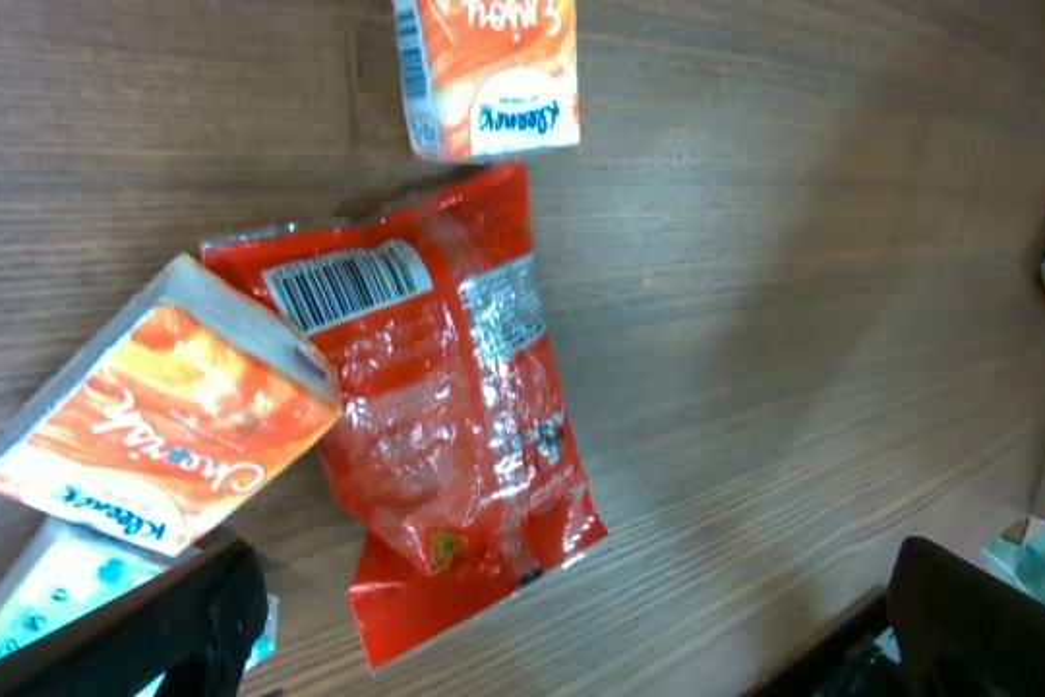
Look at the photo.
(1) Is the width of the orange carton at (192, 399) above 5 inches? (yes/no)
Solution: no
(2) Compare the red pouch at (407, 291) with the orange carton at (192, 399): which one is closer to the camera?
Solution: the orange carton
